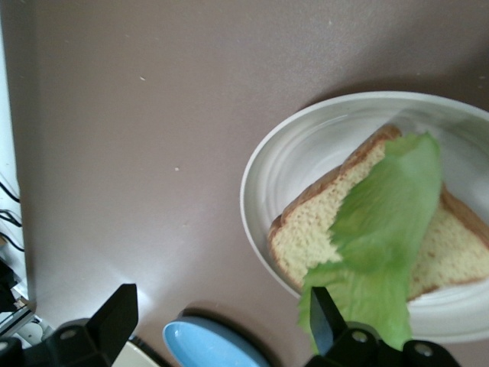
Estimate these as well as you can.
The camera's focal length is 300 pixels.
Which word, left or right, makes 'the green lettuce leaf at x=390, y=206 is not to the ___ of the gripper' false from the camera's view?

right

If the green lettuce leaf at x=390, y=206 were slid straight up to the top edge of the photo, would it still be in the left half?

no

